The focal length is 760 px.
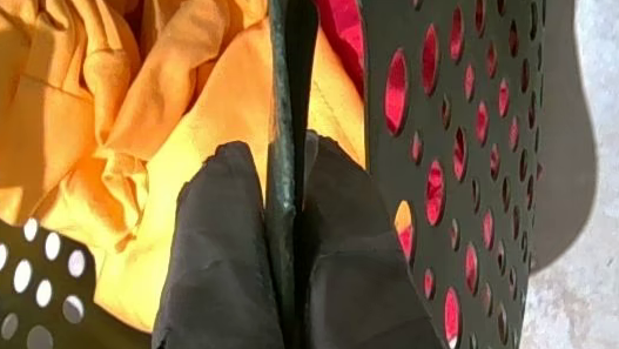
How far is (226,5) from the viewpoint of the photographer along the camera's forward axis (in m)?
0.310

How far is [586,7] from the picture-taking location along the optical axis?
1.556 feet

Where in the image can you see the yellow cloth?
[91,61]

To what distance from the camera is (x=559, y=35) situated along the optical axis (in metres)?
0.484

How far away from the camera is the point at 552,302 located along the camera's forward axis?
55.0cm

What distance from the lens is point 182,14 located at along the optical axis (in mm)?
304

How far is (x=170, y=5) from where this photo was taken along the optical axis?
0.310m

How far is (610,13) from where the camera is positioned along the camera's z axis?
1.551ft

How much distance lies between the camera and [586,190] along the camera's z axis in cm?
51.6
